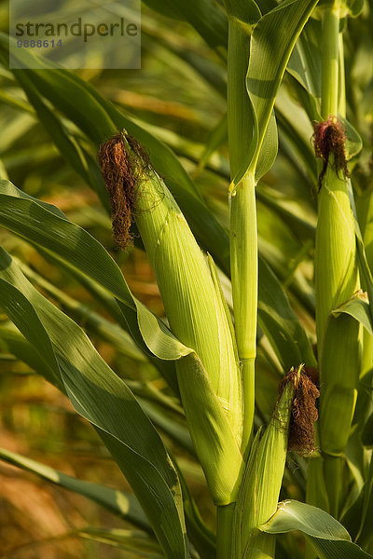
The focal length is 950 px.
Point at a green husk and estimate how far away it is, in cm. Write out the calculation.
Pixel: (186, 313)
Endpoints: (127, 137), (230, 500)
Apparent size = sqrt((230 - 127)^2 + (500 - 137)^2) = 377 px
Physical size ≈ 26.0 cm
Distance from the camera = focal length * physical size / apparent size = 950 * 26.0 / 377 = 65.5 cm
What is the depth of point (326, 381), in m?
0.73
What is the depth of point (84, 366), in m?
0.67
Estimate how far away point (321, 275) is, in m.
0.72
